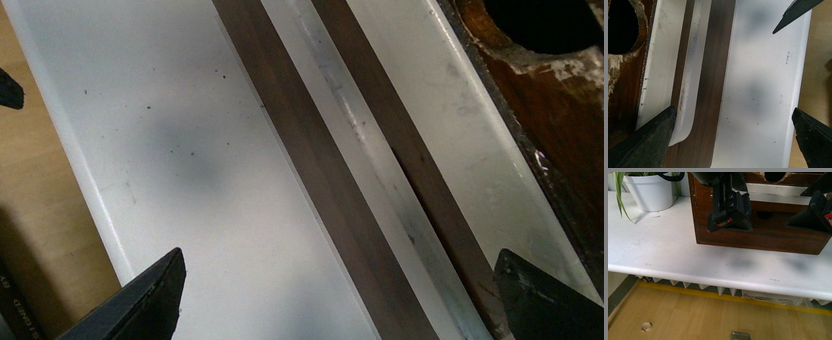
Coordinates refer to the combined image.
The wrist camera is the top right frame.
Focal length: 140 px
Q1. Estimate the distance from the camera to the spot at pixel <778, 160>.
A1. 22.3 centimetres

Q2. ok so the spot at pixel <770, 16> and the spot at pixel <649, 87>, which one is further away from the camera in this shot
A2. the spot at pixel <770, 16>

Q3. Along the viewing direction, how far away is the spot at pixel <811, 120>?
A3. 8.2 centimetres

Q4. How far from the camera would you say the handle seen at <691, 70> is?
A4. 9.7 centimetres

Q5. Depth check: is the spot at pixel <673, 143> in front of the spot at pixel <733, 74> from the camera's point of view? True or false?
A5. true

